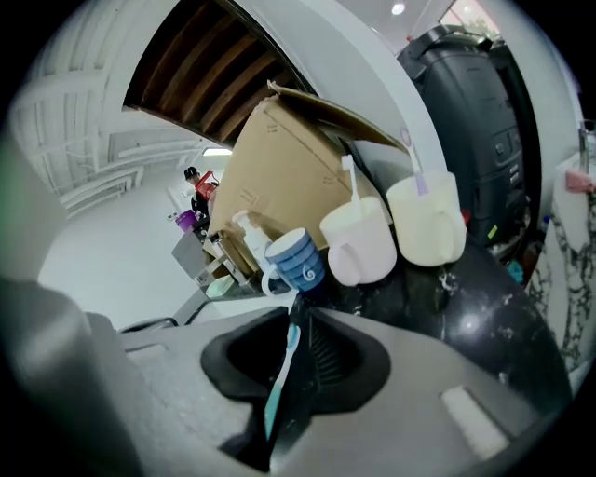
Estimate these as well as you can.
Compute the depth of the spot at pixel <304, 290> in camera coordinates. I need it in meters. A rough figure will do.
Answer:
0.21
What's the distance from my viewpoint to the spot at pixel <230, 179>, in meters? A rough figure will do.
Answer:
0.26
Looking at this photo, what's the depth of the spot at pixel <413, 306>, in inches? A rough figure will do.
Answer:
5
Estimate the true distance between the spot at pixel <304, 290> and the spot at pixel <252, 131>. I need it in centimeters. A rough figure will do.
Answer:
27
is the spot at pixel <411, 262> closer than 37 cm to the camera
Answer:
yes
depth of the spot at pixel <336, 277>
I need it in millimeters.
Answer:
145
